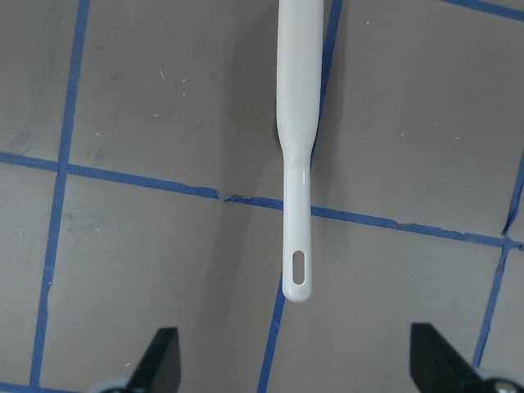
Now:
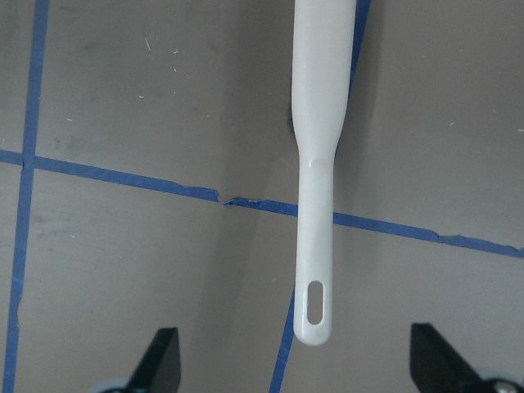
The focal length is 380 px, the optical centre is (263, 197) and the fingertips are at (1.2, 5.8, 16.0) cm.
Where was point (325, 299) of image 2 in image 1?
[306, 264]
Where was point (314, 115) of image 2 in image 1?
[295, 124]
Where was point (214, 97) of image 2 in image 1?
[215, 113]
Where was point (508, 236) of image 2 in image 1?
[454, 223]
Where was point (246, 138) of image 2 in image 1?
[241, 148]
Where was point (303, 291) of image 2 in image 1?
[289, 259]
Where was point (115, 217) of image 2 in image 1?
[134, 213]
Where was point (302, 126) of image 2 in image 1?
[285, 133]
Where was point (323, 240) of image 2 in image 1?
[304, 221]
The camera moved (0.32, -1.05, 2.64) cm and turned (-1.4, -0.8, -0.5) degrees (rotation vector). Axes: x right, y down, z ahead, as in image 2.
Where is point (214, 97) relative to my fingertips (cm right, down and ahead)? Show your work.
In image 1: (215, 113)
Lens distortion: small
With the camera's turn undone = (215, 113) rotated by (1.4, 0.8, 0.5) degrees = (221, 103)
Parallax in x = 221 - 214 = 7 px, too small to triangulate
Depth: about 30.0 cm
Right of the camera = (x - centre x) * depth / focal length = (214 - 263) * 30.0 / 380 = -3.9 cm
Down from the camera = (y - centre y) * depth / focal length = (97 - 197) * 30.0 / 380 = -7.9 cm
Offset = (right, down, depth) - fingertips = (-3.9, -7.9, 30.0) - (1.2, 5.8, 16.0) = (-5.1, -13.7, 14.0) cm
Between the fingers? no
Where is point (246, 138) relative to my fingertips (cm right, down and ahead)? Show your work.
In image 1: (241, 148)
Lens distortion: small
With the camera's turn undone = (241, 148) rotated by (1.4, 0.8, 0.5) degrees = (247, 138)
Parallax in x = 247 - 246 = 1 px, too small to triangulate
Depth: about 30.7 cm
Right of the camera = (x - centre x) * depth / focal length = (246 - 263) * 30.7 / 380 = -1.4 cm
Down from the camera = (y - centre y) * depth / focal length = (138 - 197) * 30.7 / 380 = -4.8 cm
Offset = (right, down, depth) - fingertips = (-1.4, -4.8, 30.7) - (1.2, 5.8, 16.0) = (-2.6, -10.6, 14.7) cm
Between the fingers? no
